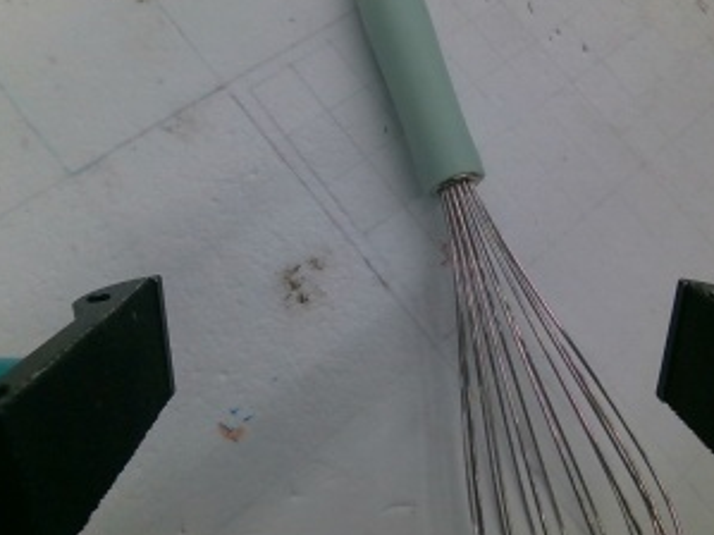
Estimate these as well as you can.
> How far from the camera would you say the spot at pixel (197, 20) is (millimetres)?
The camera is 198 millimetres from the spot at pixel (197, 20).
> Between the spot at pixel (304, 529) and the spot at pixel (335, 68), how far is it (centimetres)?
Just about 16.6 centimetres.
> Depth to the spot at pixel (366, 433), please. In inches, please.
Depth: 6.8 inches.
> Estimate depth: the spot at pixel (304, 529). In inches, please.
About 6.4 inches from the camera.
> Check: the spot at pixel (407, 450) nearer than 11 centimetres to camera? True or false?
false
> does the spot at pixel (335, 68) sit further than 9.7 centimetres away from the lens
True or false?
true
